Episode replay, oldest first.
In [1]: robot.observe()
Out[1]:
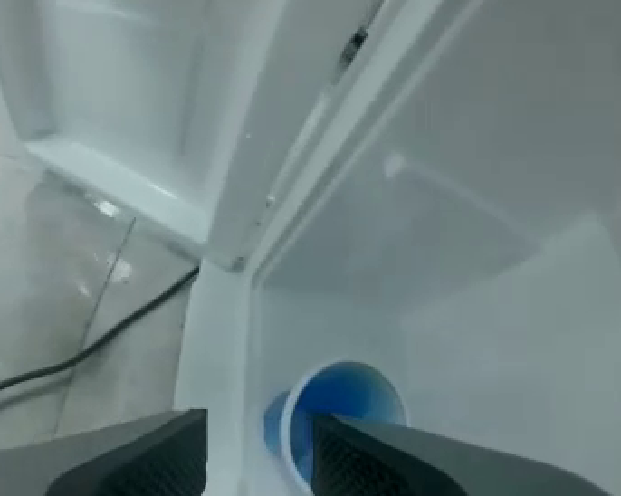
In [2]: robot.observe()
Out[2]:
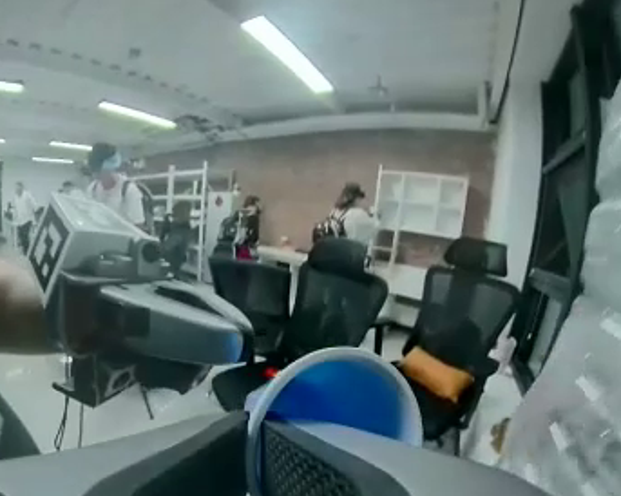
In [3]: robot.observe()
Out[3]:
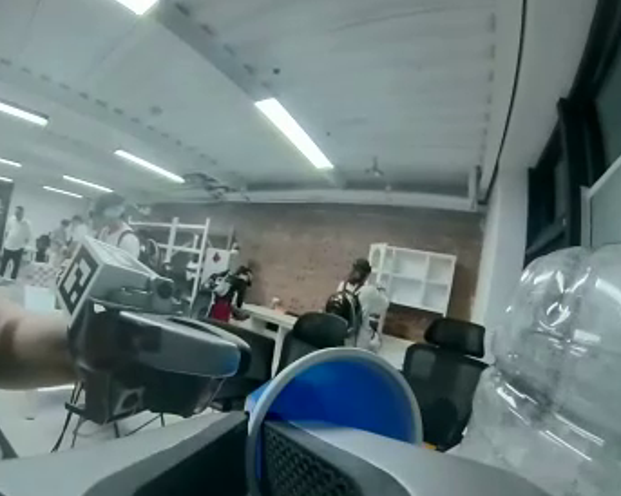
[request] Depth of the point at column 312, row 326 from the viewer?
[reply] 135.8cm.
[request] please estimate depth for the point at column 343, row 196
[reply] 362.1cm.
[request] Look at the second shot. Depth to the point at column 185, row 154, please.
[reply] 459.3cm.
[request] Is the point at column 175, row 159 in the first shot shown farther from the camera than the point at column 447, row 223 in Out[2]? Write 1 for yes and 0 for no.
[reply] 0
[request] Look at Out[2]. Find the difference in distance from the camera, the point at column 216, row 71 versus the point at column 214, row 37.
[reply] 62.0cm.
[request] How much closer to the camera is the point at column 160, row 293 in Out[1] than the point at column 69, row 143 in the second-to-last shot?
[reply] 355.4cm.
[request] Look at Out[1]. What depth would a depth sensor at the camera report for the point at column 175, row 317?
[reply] 27.1cm.
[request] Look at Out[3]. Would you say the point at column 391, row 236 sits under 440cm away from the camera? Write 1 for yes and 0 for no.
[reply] 1
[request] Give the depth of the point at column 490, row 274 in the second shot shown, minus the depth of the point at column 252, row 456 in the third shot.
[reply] 123.4cm.
